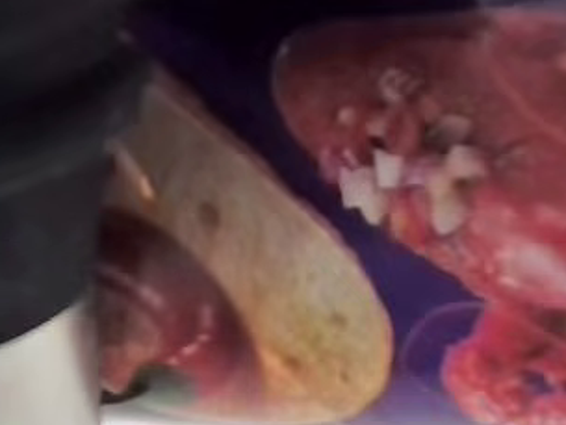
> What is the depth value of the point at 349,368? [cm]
It's about 8.2 cm away.
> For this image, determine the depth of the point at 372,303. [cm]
The camera is 7.9 cm from the point at 372,303.
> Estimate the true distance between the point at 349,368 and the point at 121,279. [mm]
~34 mm
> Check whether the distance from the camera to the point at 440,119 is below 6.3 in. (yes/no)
Yes
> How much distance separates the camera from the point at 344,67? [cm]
Roughly 7.7 cm.
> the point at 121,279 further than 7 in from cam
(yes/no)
No
